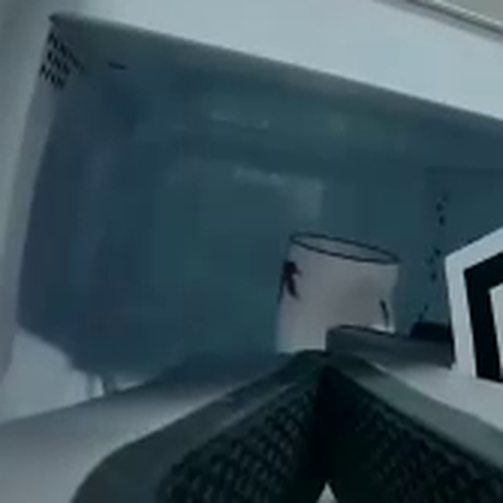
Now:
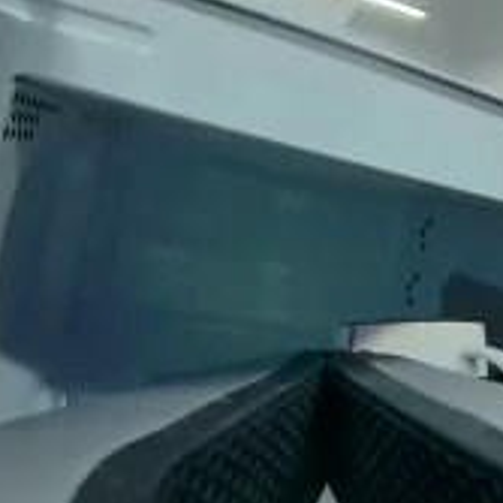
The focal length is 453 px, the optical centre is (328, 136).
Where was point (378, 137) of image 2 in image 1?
[384, 59]
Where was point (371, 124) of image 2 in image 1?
[377, 48]
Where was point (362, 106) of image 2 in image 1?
[367, 32]
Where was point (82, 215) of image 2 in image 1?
[106, 205]
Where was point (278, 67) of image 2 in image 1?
out of view
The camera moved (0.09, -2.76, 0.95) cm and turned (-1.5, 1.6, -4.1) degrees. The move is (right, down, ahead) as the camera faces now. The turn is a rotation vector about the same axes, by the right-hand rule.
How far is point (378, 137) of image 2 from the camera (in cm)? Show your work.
Same point in image 1: (384, 59)
Lens distortion: small
Without the rotation = (384, 59) rotated by (1.5, -1.6, 4.1) degrees = (377, 51)
Disparity in y = 51 - 137 = -86 px
Pixels from centre = 51 - 136 = -85 px
Depth = (focal length * move down - pixels from centre * move ahead) / disparity = (453 * (-2.76) - (-85) * 0.95) / (-86) = (-1250.28 - (-80.75)) / (-86) = -1169.53 / (-86) = 13.6 cm
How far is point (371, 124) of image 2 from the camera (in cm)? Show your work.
Same point in image 1: (377, 48)
Lens distortion: small
Without the rotation = (377, 48) rotated by (1.5, -1.6, 4.1) degrees = (371, 39)
Disparity in y = 39 - 124 = -85 px
Pixels from centre = 39 - 136 = -97 px
Depth = (focal length * move down - pixels from centre * move ahead) / disparity = (453 * (-2.76) - (-97) * 0.95) / (-85) = (-1250.28 - (-92.15)) / (-85) = -1158.13 / (-85) = 13.6 cm
